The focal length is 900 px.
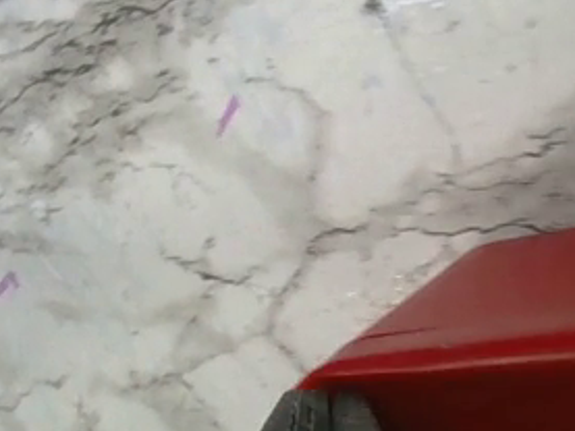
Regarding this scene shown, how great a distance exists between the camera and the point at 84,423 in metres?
0.301

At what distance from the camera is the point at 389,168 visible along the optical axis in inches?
8.01

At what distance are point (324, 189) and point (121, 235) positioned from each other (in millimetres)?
73

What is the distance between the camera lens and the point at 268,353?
0.242 metres

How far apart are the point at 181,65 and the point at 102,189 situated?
50 millimetres

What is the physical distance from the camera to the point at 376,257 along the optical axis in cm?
21.3

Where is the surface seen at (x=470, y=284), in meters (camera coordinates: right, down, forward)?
(0.035, 0.013, 0.168)

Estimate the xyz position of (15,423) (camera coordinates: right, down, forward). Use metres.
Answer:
(-0.096, 0.075, 0.324)

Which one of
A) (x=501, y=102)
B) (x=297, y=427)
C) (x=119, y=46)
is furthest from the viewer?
(x=119, y=46)

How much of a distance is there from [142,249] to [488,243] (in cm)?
10.6

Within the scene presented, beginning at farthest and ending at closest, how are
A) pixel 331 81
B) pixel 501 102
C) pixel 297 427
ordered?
pixel 331 81
pixel 501 102
pixel 297 427

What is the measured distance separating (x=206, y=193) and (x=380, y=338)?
3.83 inches

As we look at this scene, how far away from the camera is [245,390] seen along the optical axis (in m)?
0.252

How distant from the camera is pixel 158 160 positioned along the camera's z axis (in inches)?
9.61

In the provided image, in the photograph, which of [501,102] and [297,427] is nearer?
[297,427]

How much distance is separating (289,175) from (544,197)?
64mm

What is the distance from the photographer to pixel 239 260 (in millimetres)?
238

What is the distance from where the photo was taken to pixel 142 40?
23.5cm

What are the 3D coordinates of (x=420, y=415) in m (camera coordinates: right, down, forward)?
(0.021, 0.031, 0.137)

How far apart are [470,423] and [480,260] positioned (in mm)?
58

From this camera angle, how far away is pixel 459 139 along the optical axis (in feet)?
0.628

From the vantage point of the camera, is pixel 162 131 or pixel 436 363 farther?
pixel 162 131
